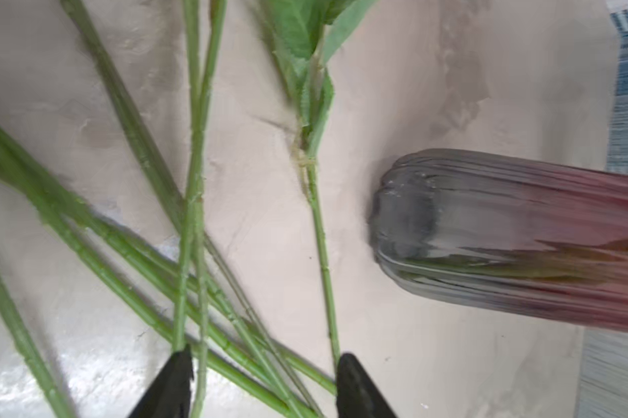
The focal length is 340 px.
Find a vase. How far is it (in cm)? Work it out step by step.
Pixel: (533, 234)
Opposite edges: (562, 321), (588, 169)
Apparent size = √((588 - 562)² + (321 - 169)²) = 154 px
Actual size ≈ 7.6 cm
Distance = focal length × actual size / apparent size = 340 × 7.6 / 154 = 16.8 cm
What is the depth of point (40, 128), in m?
0.14
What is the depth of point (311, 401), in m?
0.23
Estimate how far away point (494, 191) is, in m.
0.20
